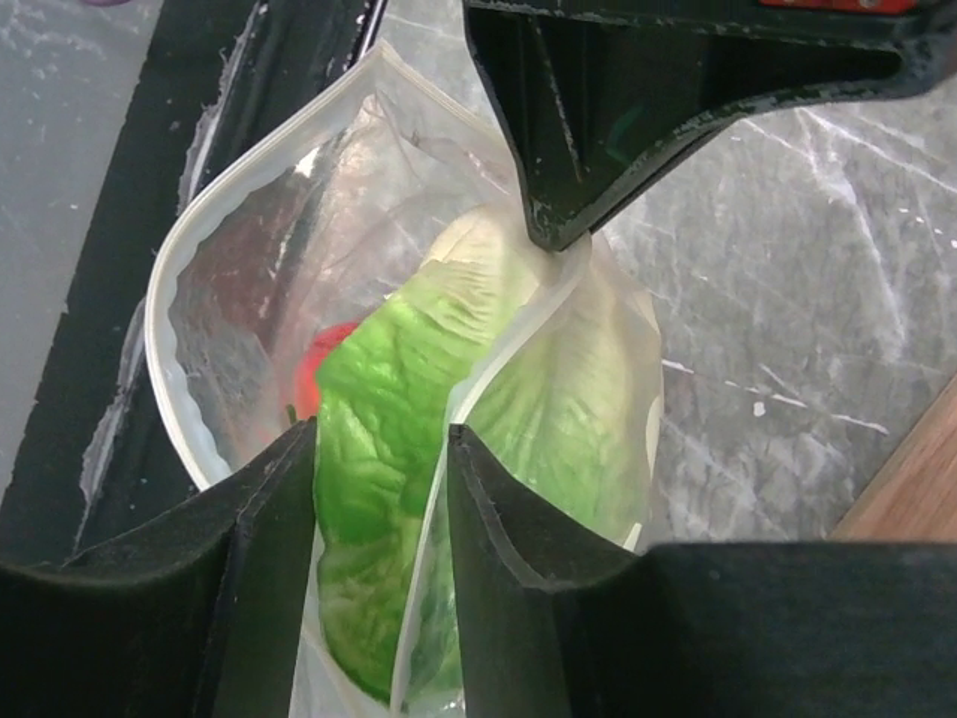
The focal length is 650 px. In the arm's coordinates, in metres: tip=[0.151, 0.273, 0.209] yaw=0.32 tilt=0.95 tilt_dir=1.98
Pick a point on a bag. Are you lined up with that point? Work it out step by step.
Bag: at (447, 320)
Spot straight below the gripper: (387, 435)
Offset right in the image: about 0.014 m
Offset up in the image: about 0.031 m
Image right, in the arm's axes = (cos(yaw), sin(yaw)) = (cos(0.32), sin(0.32)) = (0.949, 0.315)
Image up, in the arm's axes = (-sin(yaw), cos(yaw)) = (-0.315, 0.949)
Move = offset right * image right + offset up * image up = 0.014 * (0.949, 0.315) + 0.031 * (-0.315, 0.949) = (0.004, 0.034) m
New position = tip + move = (0.151, 0.273) + (0.004, 0.034) = (0.155, 0.307) m
Distance to move = sqrt(0.004^2 + 0.034^2) = 0.034 m
Lined up (within 0.02 m)? 0.034 >= 0.02, so no
